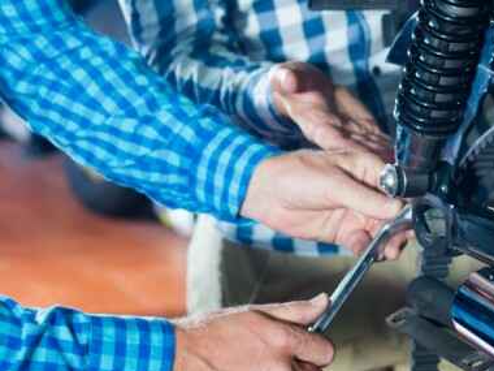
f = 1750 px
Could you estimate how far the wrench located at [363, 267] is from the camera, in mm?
About 1787 mm from the camera.
